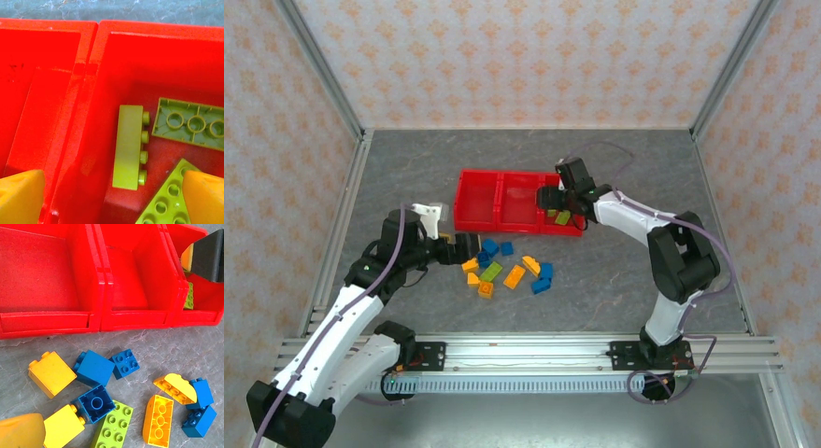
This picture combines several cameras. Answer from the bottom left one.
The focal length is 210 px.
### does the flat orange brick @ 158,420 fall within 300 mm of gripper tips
yes

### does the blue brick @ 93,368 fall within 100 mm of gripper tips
no

